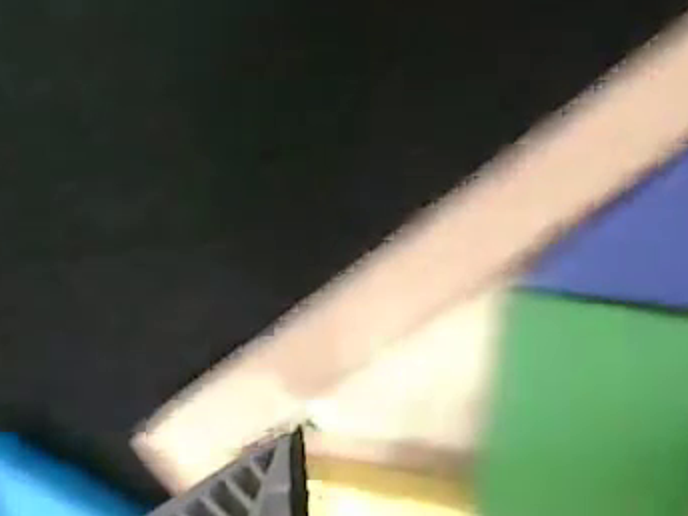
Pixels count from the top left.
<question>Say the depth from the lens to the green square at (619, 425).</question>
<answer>Close to 13.0 centimeters.</answer>
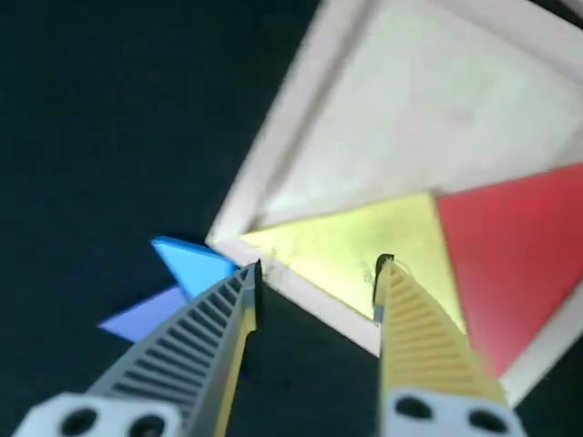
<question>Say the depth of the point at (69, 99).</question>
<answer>Close to 17.2 centimeters.</answer>
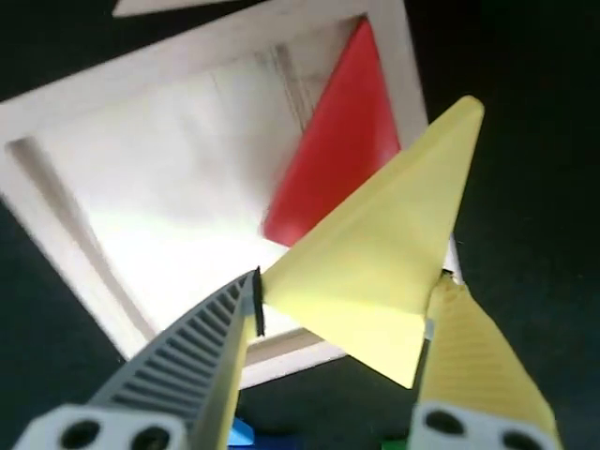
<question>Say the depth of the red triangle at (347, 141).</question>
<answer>Close to 12.9 centimeters.</answer>
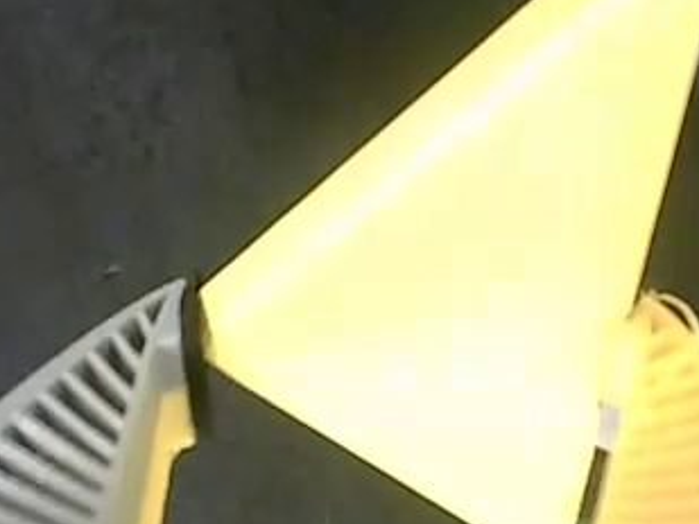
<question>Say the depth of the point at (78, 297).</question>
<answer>Close to 15.8 centimeters.</answer>
